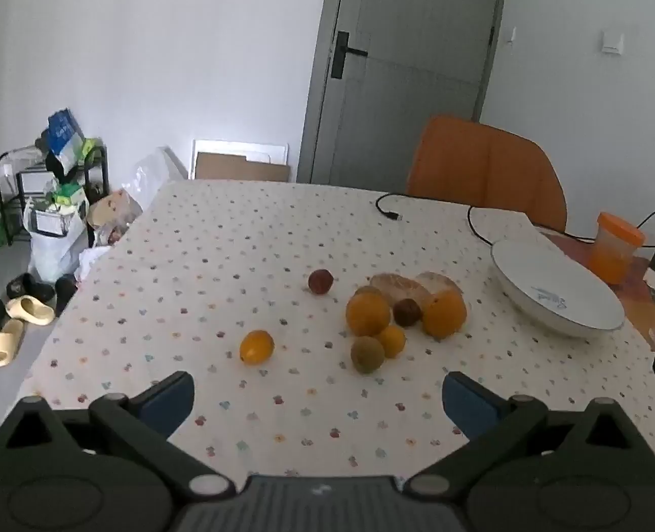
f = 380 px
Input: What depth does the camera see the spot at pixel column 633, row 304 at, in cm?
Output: 48.6
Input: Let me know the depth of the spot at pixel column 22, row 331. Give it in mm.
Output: 1093
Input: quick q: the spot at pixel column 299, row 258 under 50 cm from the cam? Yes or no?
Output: yes
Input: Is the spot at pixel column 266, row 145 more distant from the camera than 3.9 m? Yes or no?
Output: no
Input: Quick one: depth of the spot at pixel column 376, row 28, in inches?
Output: 57.3
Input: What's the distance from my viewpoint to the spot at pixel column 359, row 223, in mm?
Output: 521
